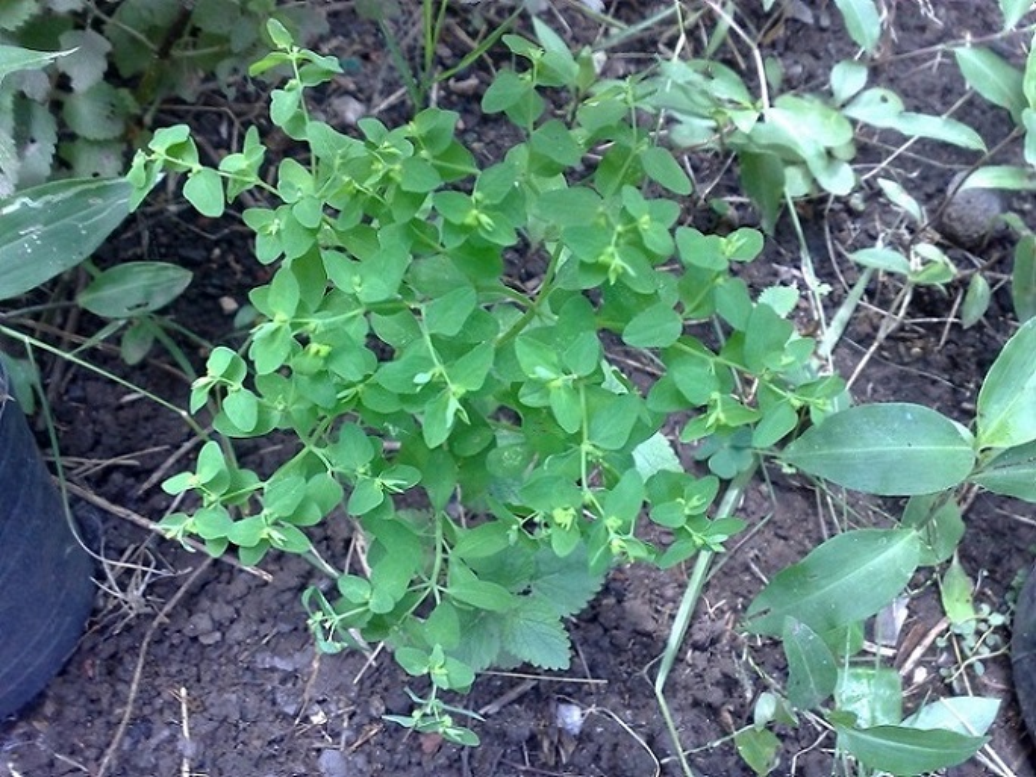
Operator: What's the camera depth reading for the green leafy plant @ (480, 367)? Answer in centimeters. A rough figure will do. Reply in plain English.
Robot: I'd say 41 cm.
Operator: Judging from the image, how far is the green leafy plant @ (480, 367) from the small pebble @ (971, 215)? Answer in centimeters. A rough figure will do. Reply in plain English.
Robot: ~26 cm
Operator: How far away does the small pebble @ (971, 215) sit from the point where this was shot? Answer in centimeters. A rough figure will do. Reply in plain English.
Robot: Looks like 60 cm.
